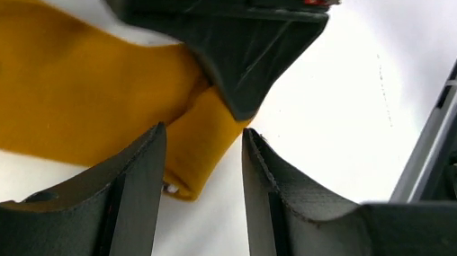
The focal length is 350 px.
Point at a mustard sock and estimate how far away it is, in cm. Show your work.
Location: (30, 81)
Edge pixels: (59, 160), (96, 29)
Span in the image = √((96 - 59)² + (160 - 29)²) = 136 px
True span ≈ 7.7 cm
Depth = focal length × true span / span in the image = 350 × 7.7 / 136 = 19.8 cm
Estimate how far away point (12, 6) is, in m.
0.186
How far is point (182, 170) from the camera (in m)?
0.182
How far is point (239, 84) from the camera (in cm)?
17.8
